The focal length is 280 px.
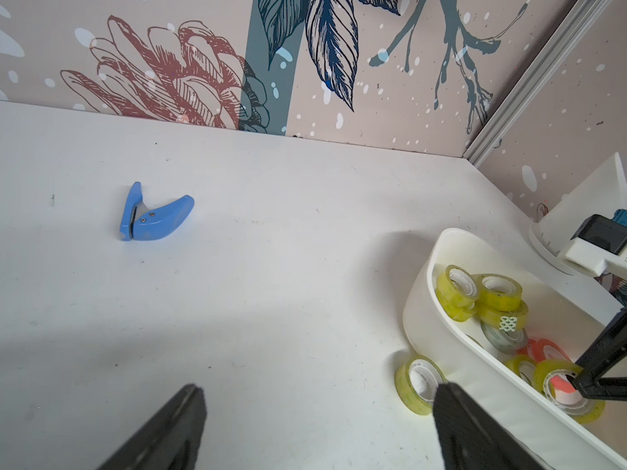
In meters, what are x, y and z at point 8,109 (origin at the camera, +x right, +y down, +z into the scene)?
(-0.326, -0.126, 0.309)

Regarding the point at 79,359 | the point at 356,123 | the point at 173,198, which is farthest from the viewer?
the point at 356,123

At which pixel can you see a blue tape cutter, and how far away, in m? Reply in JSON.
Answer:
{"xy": [151, 216], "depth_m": 0.250}

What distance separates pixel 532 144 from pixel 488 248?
52.1 centimetres

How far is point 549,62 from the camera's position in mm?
632

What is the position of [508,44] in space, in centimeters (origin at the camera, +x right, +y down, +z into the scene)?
(44.6, -40.8, 62.9)

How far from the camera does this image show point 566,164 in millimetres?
634

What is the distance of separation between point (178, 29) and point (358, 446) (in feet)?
1.579

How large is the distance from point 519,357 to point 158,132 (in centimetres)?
50.4

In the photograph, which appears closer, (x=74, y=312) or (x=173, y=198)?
(x=74, y=312)

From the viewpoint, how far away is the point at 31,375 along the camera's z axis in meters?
0.174

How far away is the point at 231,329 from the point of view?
233 millimetres

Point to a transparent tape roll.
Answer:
(562, 386)

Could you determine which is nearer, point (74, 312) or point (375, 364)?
point (74, 312)

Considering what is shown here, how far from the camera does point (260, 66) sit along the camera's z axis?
1.458 feet

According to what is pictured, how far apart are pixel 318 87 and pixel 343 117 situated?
0.084m

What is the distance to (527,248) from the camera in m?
0.525

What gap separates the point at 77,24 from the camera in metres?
0.333

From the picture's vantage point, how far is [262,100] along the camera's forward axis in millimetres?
477
